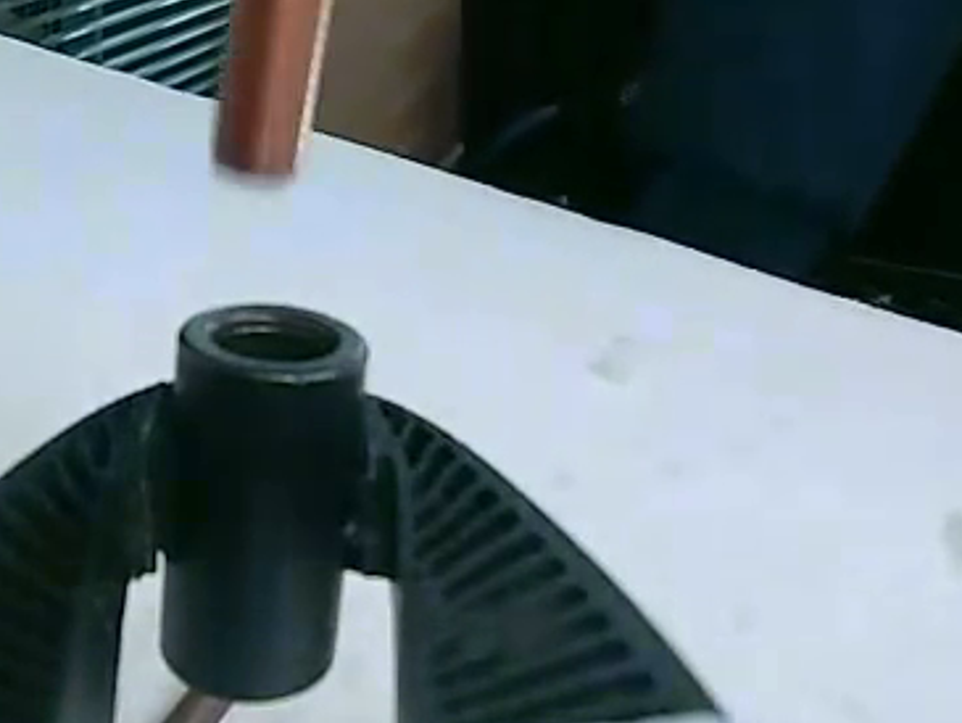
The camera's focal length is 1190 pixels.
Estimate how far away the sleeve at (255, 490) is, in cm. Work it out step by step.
Real span: about 4.1 cm
Endpoints: (238, 701), (271, 304)
Span in the image = sqrt((271 - 238)^2 + (701 - 304)^2) = 398 px
Distance = focal length * real span / span in the image = 1190 * 4.1 / 398 = 12.3 cm
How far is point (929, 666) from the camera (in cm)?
30.8
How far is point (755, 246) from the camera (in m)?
0.608
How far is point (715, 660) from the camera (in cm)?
30.2
